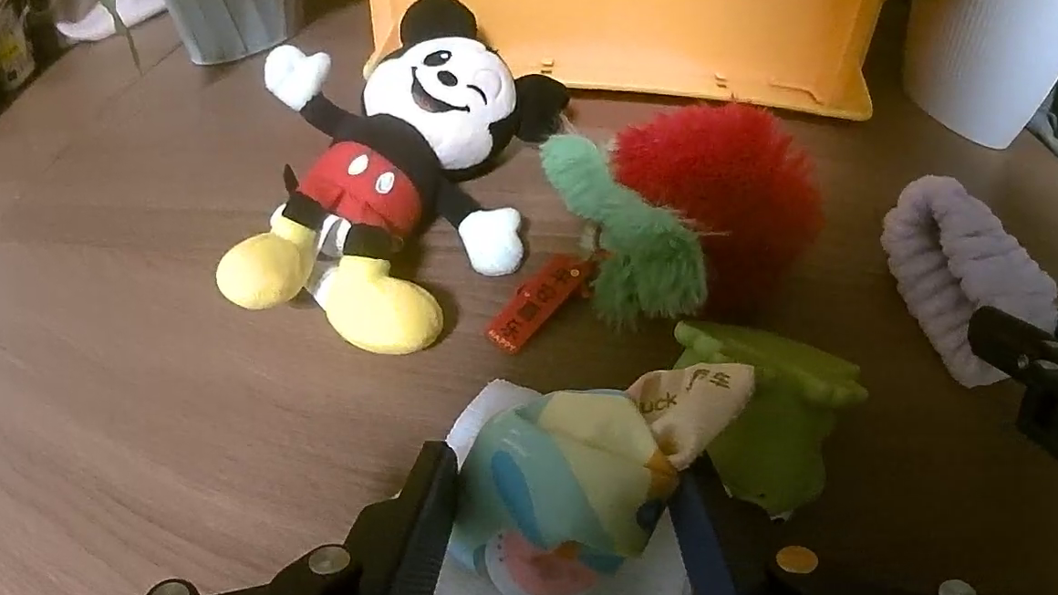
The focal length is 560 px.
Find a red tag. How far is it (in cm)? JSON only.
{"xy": [542, 304], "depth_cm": 18.3}
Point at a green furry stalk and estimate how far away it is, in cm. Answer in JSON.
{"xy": [642, 258], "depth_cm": 15.4}
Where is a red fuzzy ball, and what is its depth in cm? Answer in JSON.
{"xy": [714, 203], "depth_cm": 15.7}
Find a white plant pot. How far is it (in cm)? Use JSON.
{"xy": [997, 57], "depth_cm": 25.2}
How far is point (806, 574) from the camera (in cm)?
7.1
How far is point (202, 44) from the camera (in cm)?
30.5
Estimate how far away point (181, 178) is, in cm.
23.4
